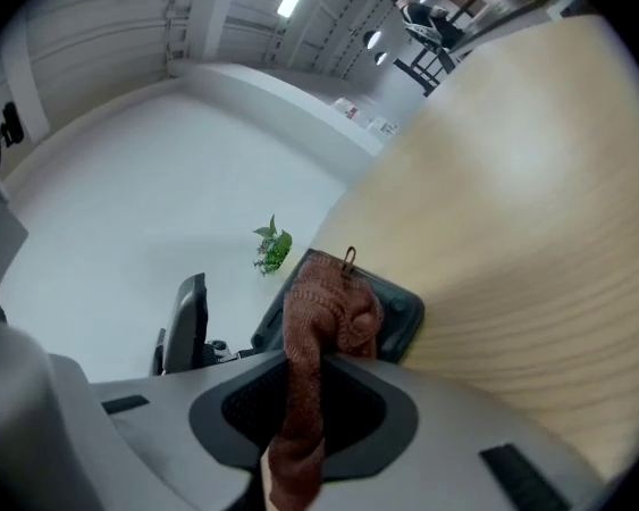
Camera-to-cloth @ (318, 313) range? roughly 10.3 centimeters
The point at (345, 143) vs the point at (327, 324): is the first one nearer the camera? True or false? false
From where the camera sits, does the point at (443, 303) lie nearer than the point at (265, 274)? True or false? true
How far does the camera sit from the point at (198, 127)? roughly 84.5 centimeters
